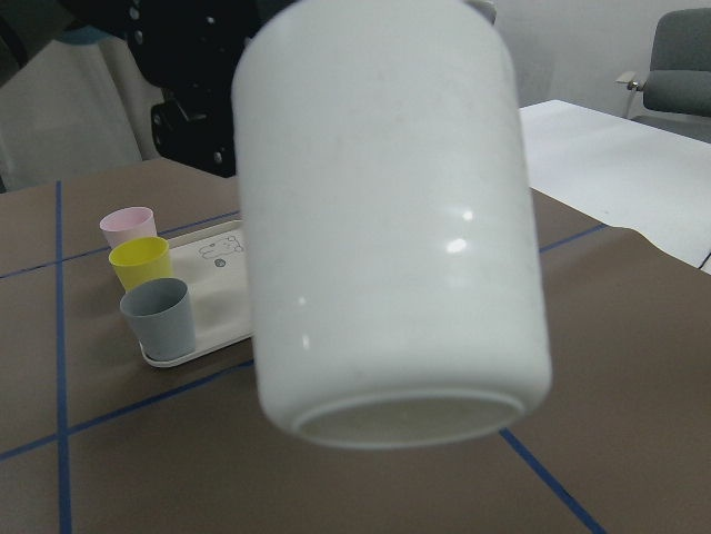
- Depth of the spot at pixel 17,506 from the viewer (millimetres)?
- 477 millimetres
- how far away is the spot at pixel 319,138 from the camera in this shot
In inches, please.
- 4.9 inches
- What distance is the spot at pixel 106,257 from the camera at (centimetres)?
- 85.7 centimetres
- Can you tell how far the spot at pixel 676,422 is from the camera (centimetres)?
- 49.8 centimetres
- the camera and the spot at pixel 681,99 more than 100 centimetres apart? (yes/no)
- yes
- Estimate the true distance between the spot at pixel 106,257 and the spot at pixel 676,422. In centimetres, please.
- 82.9 centimetres
